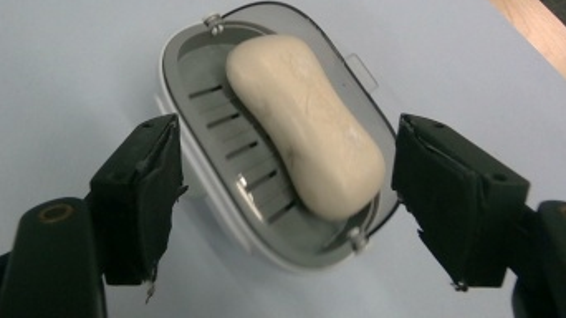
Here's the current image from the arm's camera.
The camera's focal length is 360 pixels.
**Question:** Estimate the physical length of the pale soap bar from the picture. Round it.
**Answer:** about 9 centimetres

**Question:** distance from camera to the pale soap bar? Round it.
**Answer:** about 16 centimetres

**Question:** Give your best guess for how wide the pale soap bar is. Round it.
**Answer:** about 4 centimetres

